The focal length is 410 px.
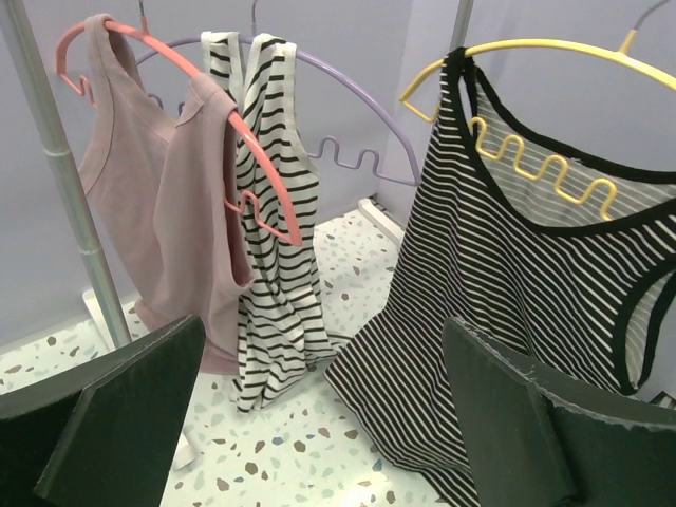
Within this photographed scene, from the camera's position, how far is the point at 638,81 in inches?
22.59

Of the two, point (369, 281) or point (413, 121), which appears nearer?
point (369, 281)

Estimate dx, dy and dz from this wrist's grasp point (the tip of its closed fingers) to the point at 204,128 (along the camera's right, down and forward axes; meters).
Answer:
(-0.122, -0.143, 0.231)

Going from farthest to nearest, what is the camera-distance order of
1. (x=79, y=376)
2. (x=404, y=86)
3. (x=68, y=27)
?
(x=404, y=86), (x=68, y=27), (x=79, y=376)

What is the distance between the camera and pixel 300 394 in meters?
0.65

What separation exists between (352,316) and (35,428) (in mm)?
718

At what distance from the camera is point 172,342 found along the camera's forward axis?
0.393ft

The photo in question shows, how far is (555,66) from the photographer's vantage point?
0.65 metres

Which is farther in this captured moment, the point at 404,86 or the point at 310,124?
the point at 404,86

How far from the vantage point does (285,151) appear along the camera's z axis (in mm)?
476

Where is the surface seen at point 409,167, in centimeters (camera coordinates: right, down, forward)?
(15.5, -21.5, 99.2)

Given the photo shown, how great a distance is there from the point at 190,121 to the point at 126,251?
245mm

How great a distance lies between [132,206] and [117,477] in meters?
0.48

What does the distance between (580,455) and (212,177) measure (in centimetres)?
40.0

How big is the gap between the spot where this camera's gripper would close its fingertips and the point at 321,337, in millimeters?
459

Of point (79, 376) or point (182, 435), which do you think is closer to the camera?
point (79, 376)

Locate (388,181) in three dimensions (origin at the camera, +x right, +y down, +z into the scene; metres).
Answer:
(0.112, -0.196, 1.068)

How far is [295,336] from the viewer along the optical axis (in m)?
0.57

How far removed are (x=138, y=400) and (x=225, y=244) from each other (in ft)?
1.16

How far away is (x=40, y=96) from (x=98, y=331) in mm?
452

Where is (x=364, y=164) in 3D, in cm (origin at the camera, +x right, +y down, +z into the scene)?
(4.9, -22.4, 99.9)

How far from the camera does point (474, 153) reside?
1.327 ft

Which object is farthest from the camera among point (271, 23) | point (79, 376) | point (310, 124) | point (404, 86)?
point (404, 86)

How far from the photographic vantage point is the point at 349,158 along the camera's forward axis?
95.0 centimetres

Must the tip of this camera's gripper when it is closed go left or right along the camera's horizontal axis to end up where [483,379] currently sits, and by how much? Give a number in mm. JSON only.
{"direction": "right", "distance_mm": 44}

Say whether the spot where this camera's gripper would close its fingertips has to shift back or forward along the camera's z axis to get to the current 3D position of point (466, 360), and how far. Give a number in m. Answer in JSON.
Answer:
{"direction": "back", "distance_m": 0.027}

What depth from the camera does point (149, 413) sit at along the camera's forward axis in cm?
10.5
